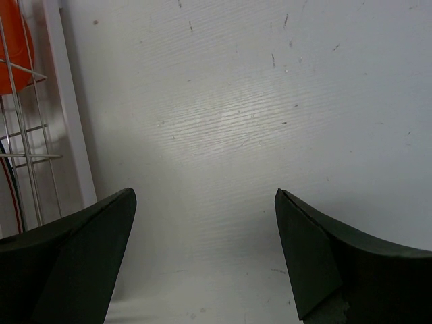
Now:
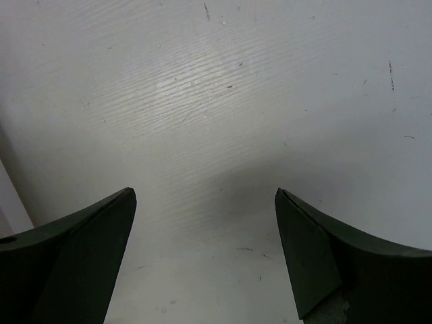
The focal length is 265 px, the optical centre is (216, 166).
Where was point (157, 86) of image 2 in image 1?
[222, 115]
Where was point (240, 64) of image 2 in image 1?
[296, 105]
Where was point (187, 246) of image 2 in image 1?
[225, 259]
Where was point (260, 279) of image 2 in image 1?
[289, 303]
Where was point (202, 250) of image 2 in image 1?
[238, 265]
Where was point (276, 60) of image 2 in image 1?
[328, 105]
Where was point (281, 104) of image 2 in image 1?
[328, 143]
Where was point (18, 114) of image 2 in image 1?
[107, 123]
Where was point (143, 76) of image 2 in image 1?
[212, 106]
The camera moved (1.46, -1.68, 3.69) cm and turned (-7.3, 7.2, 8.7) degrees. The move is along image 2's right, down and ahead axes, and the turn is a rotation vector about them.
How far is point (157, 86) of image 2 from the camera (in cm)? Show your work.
Match in image 1: (222, 115)
Lens distortion: small
Corrected for the turn = (222, 115) rotated by (7.3, -7.2, -8.7) degrees = (178, 81)
Disparity in x = 178 − 157 = 21 px
Pixels from centre = 178 − 216 = -38 px
Depth = (focal length × move right − pixels from centre × move ahead) / disparity = (265 × 1.46 − (-38) × 3.69) / 21 = (386.9 − (-140.22)) / 21 = 527.12 / 21 = 25.1 cm
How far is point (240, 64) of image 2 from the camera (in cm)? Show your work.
Match in image 1: (296, 105)
Lens distortion: small
Corrected for the turn = (296, 105) rotated by (7.3, -7.2, -8.7) degrees = (251, 61)
Disparity in x = 251 − 240 = 11 px
Pixels from centre = 251 − 216 = 35 px
Depth = (focal length × move right − pixels from centre × move ahead) / disparity = (265 × 1.46 − 35 × 3.69) / 11 = (386.9 − 129.15) / 11 = 257.75 / 11 = 23.4 cm
